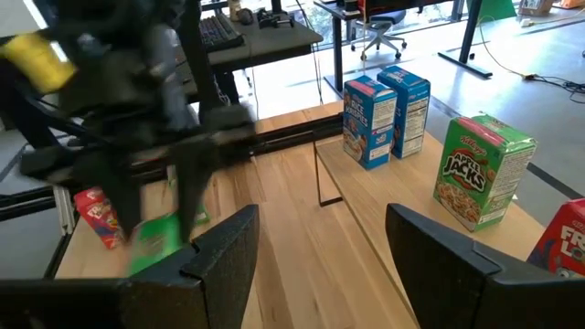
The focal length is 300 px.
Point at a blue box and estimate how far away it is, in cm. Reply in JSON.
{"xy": [368, 97], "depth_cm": 39.4}
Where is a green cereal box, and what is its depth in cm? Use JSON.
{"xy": [488, 151], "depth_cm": 29.6}
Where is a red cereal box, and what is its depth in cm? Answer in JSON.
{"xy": [92, 204], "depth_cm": 52.6}
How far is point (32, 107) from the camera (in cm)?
57.1
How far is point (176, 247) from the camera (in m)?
0.216
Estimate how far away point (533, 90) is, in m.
2.539
